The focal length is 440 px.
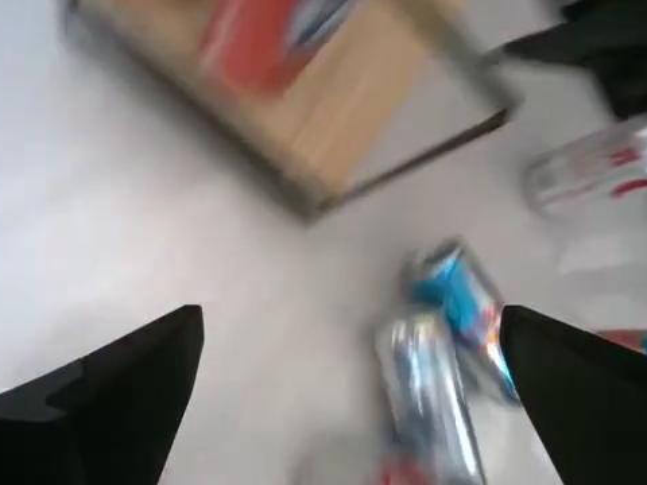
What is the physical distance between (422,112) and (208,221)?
226 millimetres

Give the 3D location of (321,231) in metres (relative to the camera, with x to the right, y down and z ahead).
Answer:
(-0.002, -0.008, 0.325)

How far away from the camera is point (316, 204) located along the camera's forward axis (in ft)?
0.970

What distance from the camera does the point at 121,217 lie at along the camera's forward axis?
259mm

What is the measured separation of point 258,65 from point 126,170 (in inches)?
4.24

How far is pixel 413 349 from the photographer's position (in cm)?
28.7

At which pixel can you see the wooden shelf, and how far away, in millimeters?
(318,115), 287 millimeters

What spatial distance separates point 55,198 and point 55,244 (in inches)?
1.05

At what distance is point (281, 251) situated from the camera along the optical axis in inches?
12.06

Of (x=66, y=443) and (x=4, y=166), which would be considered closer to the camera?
(x=66, y=443)

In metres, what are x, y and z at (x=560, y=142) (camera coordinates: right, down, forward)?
(0.265, -0.112, 0.497)

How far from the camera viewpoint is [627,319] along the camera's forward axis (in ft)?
1.634

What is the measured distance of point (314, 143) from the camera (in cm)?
28.1

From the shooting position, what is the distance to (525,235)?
0.438 meters

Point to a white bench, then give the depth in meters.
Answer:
(34, 202), 0.238 meters

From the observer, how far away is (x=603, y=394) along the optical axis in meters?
0.075

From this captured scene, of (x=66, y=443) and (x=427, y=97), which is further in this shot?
(x=427, y=97)

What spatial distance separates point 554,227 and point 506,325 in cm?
41.1

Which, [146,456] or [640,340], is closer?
[146,456]
